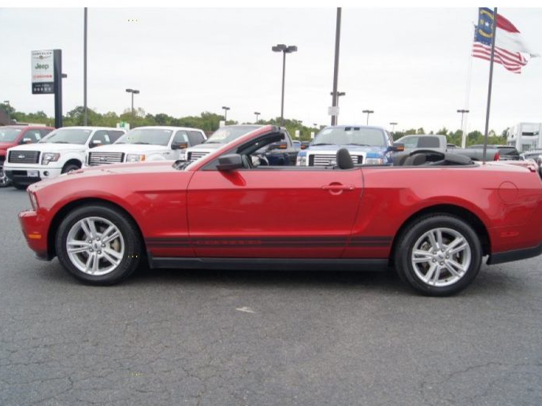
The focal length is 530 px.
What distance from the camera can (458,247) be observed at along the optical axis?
4.53 m

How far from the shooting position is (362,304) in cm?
437

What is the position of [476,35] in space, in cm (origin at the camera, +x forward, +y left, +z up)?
(2126, -833, 682)

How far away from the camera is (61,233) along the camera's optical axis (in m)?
4.80

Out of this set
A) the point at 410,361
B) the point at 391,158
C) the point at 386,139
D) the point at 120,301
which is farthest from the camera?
the point at 386,139

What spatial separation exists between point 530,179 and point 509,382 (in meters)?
2.30

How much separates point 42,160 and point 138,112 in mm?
67724

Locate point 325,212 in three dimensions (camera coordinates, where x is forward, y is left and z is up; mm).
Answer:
(4566, -478, -86)

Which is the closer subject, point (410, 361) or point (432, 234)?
point (410, 361)

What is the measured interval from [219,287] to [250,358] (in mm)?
1551

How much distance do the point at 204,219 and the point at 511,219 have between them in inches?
106

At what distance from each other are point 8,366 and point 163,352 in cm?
91

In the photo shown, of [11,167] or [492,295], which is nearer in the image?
[492,295]

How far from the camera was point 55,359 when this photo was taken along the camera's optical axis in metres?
3.27

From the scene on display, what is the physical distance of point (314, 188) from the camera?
457cm

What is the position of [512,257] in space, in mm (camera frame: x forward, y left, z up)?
(4617, -2154, -488)

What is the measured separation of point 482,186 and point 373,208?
99 cm

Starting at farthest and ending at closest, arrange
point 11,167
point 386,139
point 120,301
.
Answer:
point 11,167
point 386,139
point 120,301

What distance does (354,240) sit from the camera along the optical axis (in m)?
4.58

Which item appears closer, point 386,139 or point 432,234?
point 432,234

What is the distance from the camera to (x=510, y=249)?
4.60 meters

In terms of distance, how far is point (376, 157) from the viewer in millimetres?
10610

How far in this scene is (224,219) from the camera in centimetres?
463
